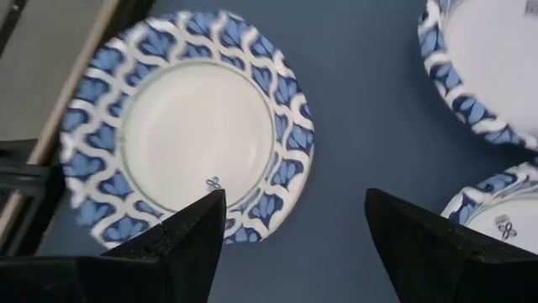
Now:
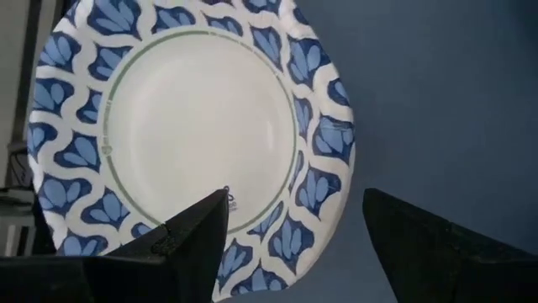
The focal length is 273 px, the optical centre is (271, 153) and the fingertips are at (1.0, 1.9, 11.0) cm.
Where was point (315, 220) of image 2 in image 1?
[285, 192]
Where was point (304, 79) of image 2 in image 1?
[285, 102]
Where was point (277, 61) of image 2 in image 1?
[266, 90]
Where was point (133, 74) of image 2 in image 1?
[156, 86]
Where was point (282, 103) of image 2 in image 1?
[265, 119]
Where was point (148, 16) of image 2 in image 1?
[179, 47]
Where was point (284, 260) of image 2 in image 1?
[261, 219]
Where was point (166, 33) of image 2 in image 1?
[188, 60]
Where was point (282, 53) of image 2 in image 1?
[271, 85]
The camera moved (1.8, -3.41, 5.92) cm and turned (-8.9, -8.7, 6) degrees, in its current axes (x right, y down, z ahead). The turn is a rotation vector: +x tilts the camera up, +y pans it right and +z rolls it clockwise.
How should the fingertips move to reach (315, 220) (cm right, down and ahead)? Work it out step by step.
Same point in image 1: (285, 192)
Lens distortion: small
Without the rotation = (285, 192) rotated by (8.9, 8.7, -6) degrees = (329, 146)
Parallax in y = 146 - 220 = -74 px
Pixels from centre = 146 - 153 = -7 px
Depth = (focal length × move down - pixels from centre × move ahead) / parallax = (273 × (-3.41) - (-7) × 5.92) / (-74) = (-930.93 - (-41.44)) / (-74) = -889.49 / (-74) = 12.0 cm
Right of the camera = (x - centre x) × depth / focal length = (315 - 271) × 12.0 / 273 = 1.9 cm
Down from the camera = (y - centre y) × depth / focal length = (220 - 153) × 12.0 / 273 = 2.9 cm
From the fingertips = (right, down, depth) - fingertips = (1.9, 2.9, 12.0) - (1.0, 1.9, 11.0) = (0.9, 1.0, 1.0) cm
Would the fingertips close on that exact spot? maybe
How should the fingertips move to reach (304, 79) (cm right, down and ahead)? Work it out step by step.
Same point in image 1: (285, 102)
Lens distortion: small
Without the rotation = (285, 102) rotated by (8.9, 8.7, -6) degrees = (321, 51)
Parallax in y = 51 - 79 = -28 px
Pixels from centre = 51 - 153 = -102 px
Depth = (focal length × move down - pixels from centre × move ahead) / parallax = (273 × (-3.41) - (-102) × 5.92) / (-28) = (-930.93 - (-603.84)) / (-28) = -327.09 / (-28) = 11.7 cm
Right of the camera = (x - centre x) × depth / focal length = (304 - 271) × 11.7 / 273 = 1.4 cm
Down from the camera = (y - centre y) × depth / focal length = (79 - 153) × 11.7 / 273 = -3.2 cm
From the fingertips = (right, down, depth) - fingertips = (1.4, -3.2, 11.7) - (1.0, 1.9, 11.0) = (0.4, -5.1, 0.7) cm
Would the fingertips close on that exact spot? no
